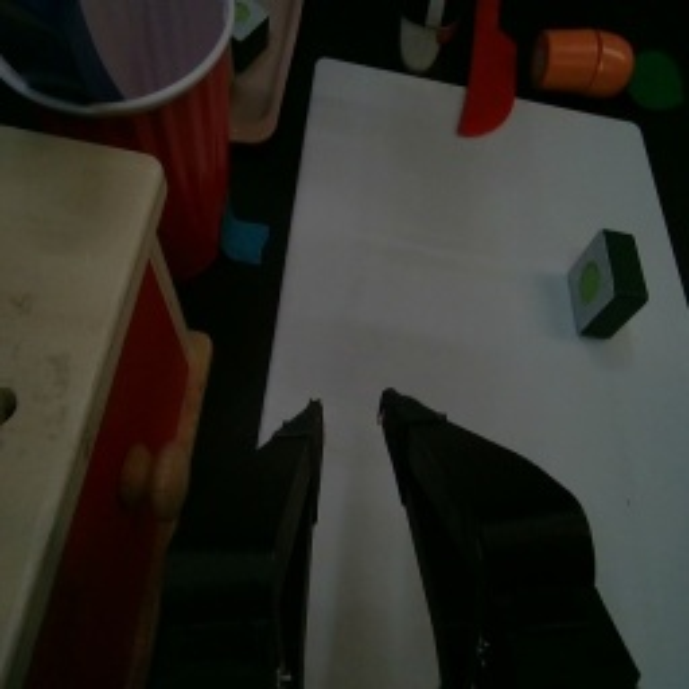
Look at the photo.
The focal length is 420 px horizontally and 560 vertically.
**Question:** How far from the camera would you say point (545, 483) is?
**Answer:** 8.0 cm

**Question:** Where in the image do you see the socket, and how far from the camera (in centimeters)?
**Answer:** I can't find the socket in this picture.

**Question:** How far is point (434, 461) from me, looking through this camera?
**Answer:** 9.4 cm

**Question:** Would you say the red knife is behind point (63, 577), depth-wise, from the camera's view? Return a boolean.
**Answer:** true

